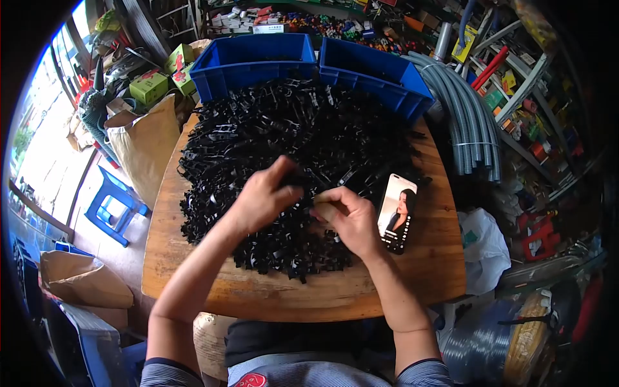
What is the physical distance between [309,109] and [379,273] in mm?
353

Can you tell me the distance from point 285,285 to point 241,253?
95mm

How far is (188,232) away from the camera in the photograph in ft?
1.06

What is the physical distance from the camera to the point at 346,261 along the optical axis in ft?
1.13

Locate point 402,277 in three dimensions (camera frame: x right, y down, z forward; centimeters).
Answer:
(17.3, 14.4, 32.9)

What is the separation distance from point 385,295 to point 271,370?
21.0 cm

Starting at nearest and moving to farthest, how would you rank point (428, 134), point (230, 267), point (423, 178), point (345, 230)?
1. point (345, 230)
2. point (230, 267)
3. point (423, 178)
4. point (428, 134)

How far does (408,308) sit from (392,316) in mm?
35

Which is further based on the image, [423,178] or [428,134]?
[428,134]

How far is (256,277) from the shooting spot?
1.036 feet

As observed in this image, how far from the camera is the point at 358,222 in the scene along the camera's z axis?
25.8 cm

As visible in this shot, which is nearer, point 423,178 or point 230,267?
point 230,267

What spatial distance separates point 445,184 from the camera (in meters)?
0.46

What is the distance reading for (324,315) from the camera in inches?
12.00

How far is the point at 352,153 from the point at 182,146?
406mm

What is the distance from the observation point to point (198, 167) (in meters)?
0.36

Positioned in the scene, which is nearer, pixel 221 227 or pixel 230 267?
pixel 221 227

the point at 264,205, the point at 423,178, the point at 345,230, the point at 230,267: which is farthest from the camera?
the point at 423,178

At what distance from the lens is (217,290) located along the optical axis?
295 mm

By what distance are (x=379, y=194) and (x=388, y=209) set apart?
3.7 cm

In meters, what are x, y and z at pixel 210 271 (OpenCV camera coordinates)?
(-0.136, 0.093, 0.227)

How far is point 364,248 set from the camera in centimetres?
25.4

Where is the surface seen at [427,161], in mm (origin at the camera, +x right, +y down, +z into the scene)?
(331, -115, 489)
